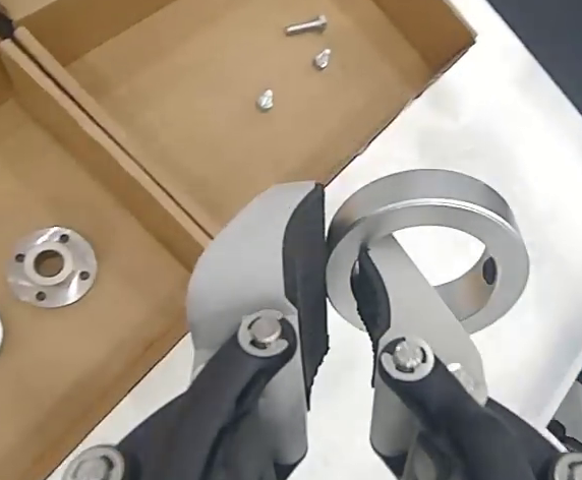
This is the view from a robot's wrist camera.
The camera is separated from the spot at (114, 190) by 368 mm.
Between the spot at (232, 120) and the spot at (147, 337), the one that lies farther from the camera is the spot at (232, 120).
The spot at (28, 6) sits 325 mm from the camera.
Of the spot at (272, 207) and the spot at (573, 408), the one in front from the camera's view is the spot at (272, 207).
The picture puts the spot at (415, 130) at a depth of 480 mm.
